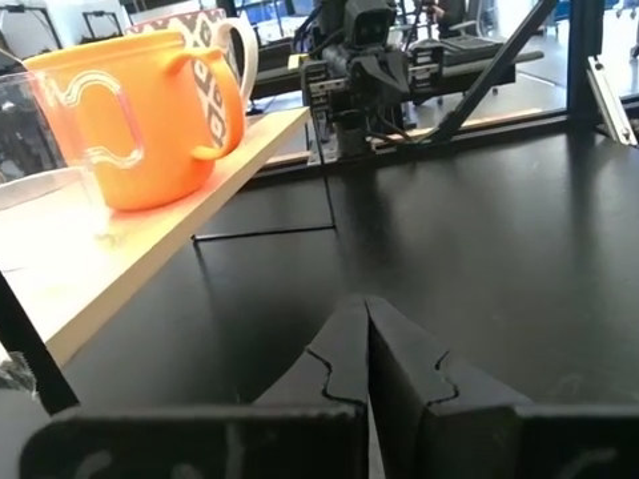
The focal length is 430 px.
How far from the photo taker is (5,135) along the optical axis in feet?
0.567

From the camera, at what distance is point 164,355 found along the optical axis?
0.377 metres

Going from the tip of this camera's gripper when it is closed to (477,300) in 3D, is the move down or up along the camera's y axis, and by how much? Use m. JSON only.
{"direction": "down", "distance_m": 0.029}

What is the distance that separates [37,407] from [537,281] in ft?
1.394

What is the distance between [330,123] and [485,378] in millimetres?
680

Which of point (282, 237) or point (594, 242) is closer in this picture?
point (594, 242)

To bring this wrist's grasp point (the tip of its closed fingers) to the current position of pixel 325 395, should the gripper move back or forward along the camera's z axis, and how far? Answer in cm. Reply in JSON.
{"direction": "back", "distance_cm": 5.0}

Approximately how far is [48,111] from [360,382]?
0.188m

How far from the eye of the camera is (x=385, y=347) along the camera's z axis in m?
0.079

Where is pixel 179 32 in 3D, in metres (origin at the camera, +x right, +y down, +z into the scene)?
(-0.080, -0.118, 0.245)

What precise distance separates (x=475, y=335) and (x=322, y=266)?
183mm

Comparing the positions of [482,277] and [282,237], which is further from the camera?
[282,237]

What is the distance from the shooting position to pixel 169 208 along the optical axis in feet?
0.853

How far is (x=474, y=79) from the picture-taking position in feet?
3.442

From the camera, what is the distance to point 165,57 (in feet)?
0.770

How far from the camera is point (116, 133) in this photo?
21.2cm

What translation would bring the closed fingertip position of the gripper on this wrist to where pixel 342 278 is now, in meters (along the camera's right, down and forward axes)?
(0.011, 0.018, 0.315)

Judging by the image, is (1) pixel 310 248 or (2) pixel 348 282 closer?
(2) pixel 348 282

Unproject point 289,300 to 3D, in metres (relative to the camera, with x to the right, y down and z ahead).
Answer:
(-0.028, 0.058, 0.411)

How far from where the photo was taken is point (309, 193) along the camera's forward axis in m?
0.653

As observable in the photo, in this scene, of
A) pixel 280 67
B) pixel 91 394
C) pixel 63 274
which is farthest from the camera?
pixel 280 67

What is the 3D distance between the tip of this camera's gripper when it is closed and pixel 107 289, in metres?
0.125

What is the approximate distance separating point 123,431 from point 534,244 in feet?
1.405

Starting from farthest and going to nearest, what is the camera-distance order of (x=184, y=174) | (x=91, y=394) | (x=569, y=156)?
1. (x=569, y=156)
2. (x=91, y=394)
3. (x=184, y=174)

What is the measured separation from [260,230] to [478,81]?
0.420 metres

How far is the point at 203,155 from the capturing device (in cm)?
25.6

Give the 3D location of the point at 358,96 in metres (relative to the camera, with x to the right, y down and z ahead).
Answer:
(0.047, -0.171, 0.516)
